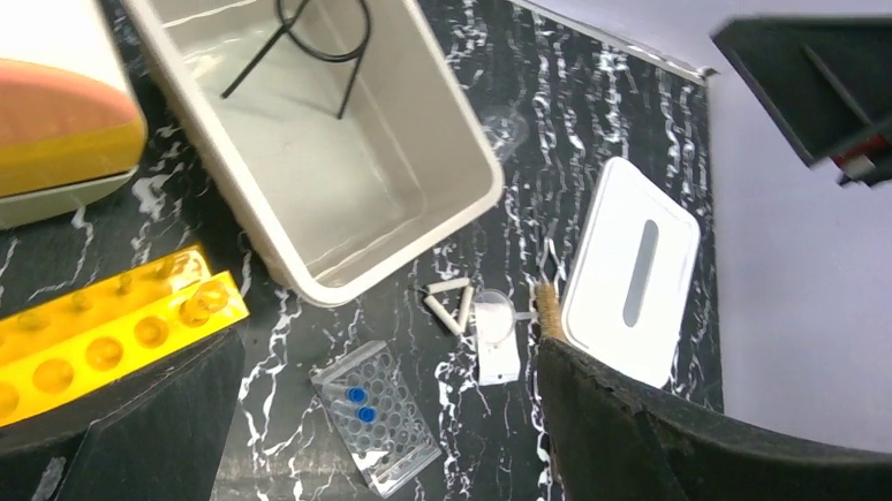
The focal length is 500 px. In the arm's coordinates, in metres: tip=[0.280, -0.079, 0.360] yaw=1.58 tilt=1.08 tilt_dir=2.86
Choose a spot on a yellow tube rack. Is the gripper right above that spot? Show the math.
Yellow tube rack: pixel (10, 371)
Spot straight below the gripper: (214, 341)
Offset right in the picture ≈ -0.134 m
Offset up in the picture ≈ -0.021 m
Picture right, in the arm's axes = (cos(yaw), sin(yaw)) = (cos(1.58), sin(1.58)) = (-0.009, 1.000)
Picture up, in the arm's axes = (-sin(yaw), cos(yaw)) = (-1.000, -0.009)
Move = offset right × picture right + offset up × picture up = -0.134 × (-0.009, 1.000) + (-0.021) × (-1.000, -0.009) = (0.022, -0.134) m
New position = tip + move = (0.280, -0.079) + (0.022, -0.134) = (0.302, -0.213) m
Length of the move = √(0.022² + (-0.134)²) = 0.136 m
Lined up (within 0.02 m)? 0.136 ≥ 0.02, so no
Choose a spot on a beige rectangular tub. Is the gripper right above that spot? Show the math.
Beige rectangular tub: pixel (350, 190)
Spot straight below the gripper: (214, 341)
Offset right in the picture ≈ 0.129 m
Offset up in the picture ≈ 0.158 m
Picture right, in the arm's axes = (cos(yaw), sin(yaw)) = (cos(1.58), sin(1.58)) = (-0.009, 1.000)
Picture up, in the arm's axes = (-sin(yaw), cos(yaw)) = (-1.000, -0.009)
Move = offset right × picture right + offset up × picture up = 0.129 × (-0.009, 1.000) + 0.158 × (-1.000, -0.009) = (-0.159, 0.128) m
New position = tip + move = (0.280, -0.079) + (-0.159, 0.128) = (0.121, 0.049) m
Length of the move = √((-0.159)² + 0.128²) = 0.204 m
Lined up (within 0.02 m)? 0.204 ≥ 0.02, so no
